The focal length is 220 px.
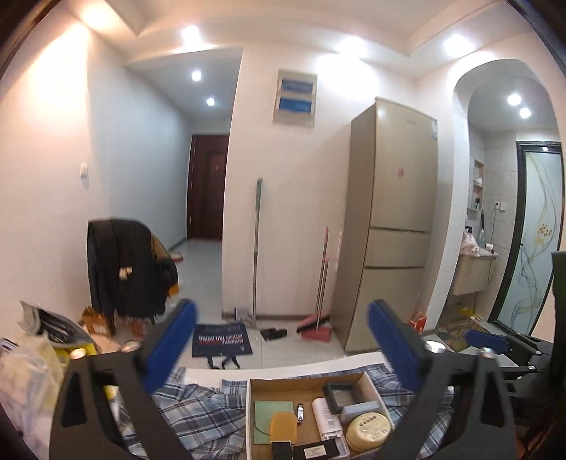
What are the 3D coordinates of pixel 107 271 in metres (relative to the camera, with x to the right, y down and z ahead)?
(-1.100, 0.205, 1.029)

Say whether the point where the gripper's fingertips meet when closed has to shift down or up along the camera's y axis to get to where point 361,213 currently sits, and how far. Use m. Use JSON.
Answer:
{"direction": "up", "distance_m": 0.204}

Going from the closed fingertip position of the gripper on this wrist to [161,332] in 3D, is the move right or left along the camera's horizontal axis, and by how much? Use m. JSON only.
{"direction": "left", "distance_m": 0.054}

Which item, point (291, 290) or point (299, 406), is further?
point (291, 290)

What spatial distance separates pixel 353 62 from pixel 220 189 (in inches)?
129.19

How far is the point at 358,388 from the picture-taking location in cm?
36.1

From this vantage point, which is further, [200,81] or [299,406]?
[200,81]

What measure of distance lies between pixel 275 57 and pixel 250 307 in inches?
84.98

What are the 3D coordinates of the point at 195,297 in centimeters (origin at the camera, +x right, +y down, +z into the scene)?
(-89.2, 60.4, 205.2)

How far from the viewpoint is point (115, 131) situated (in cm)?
149.5

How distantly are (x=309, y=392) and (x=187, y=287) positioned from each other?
2214 mm

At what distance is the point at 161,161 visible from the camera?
2743 millimetres

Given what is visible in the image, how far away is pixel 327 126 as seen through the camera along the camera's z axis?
1.530m

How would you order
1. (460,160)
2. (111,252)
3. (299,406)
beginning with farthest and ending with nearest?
(460,160), (111,252), (299,406)

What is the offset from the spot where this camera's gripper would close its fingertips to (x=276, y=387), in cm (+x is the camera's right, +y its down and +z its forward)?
(-1.3, 25.2, 21.8)

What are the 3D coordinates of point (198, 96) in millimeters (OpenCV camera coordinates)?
(-1237, -2104, 2535)

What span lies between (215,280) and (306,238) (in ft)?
4.595

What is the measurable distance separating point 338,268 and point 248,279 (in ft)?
2.423

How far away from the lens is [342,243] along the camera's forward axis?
66.97 inches

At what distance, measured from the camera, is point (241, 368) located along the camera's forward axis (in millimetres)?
1221

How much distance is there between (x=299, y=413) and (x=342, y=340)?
4.387 feet

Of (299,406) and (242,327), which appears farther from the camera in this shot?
(242,327)

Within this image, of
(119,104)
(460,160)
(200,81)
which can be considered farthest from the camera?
(200,81)

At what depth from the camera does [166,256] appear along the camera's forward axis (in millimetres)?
1277

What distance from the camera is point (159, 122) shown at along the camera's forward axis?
2.389 m

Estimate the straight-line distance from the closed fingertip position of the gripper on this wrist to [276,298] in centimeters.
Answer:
172.1

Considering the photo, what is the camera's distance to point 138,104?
68.78 inches
